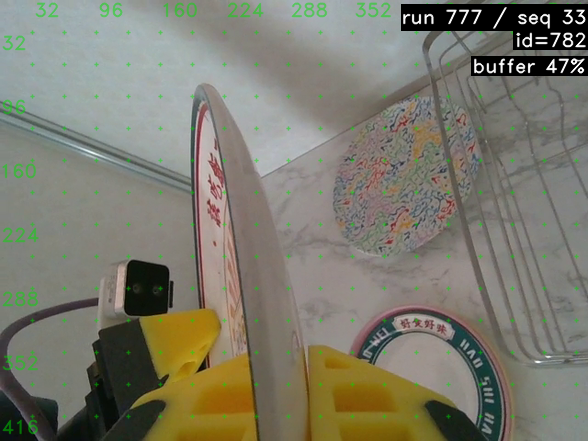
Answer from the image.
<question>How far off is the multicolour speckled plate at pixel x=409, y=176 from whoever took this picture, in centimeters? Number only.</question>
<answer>53.3</answer>
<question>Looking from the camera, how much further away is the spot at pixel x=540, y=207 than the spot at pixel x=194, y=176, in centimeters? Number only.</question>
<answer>22.1</answer>
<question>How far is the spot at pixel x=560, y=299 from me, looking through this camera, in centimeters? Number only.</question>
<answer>36.2</answer>
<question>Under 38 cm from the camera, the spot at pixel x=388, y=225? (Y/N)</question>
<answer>N</answer>
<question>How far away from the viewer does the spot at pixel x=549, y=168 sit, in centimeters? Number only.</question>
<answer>40.5</answer>
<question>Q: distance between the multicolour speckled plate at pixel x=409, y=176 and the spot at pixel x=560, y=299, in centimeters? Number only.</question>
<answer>24.7</answer>
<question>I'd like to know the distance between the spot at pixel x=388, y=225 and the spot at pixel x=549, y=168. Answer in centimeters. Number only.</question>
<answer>20.9</answer>
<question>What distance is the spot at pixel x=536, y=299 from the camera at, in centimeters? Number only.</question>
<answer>37.4</answer>
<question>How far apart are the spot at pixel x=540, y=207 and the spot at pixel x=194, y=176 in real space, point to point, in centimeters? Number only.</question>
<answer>39.2</answer>
